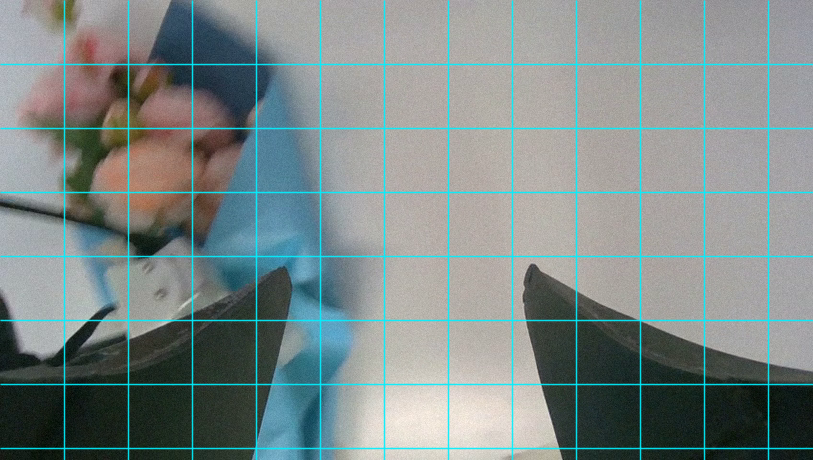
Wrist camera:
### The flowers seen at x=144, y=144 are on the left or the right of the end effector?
It's left for the flowers seen at x=144, y=144.

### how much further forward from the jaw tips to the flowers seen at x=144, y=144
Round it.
Still 0.17 m.

